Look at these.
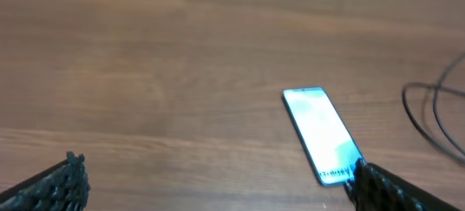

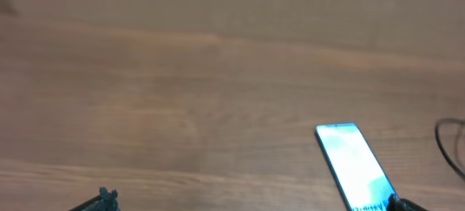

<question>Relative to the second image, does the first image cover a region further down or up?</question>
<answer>down</answer>
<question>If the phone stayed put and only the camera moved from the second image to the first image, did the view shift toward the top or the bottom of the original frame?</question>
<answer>the bottom</answer>
